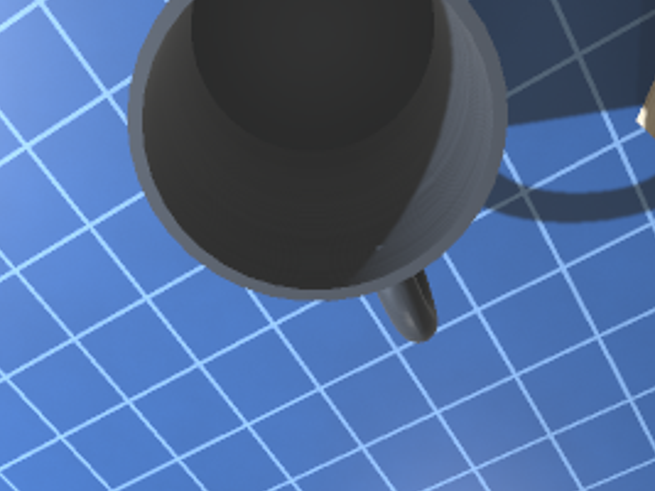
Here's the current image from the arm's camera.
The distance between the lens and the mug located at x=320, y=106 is 274 mm.
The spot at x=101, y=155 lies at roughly 283 mm from the camera.
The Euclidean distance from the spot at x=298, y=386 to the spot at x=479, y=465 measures 80 mm.
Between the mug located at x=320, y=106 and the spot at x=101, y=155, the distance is 72 mm.
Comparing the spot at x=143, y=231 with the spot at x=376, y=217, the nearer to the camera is the spot at x=376, y=217.
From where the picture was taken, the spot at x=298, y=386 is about 323 mm away.
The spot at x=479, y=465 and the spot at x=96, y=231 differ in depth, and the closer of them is the spot at x=96, y=231.
